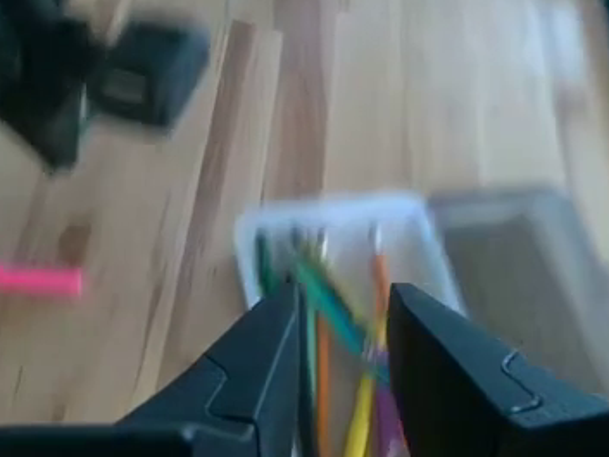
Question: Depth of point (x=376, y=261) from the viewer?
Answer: Roughly 39.0 centimetres from the viewpoint.

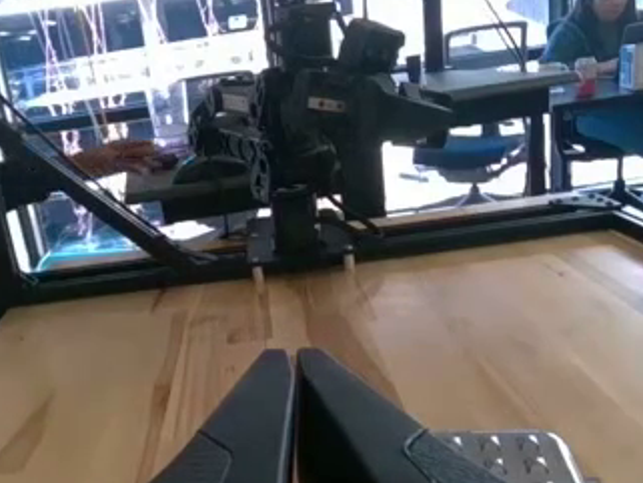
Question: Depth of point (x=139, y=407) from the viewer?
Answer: Roughly 49.1 centimetres from the viewpoint.

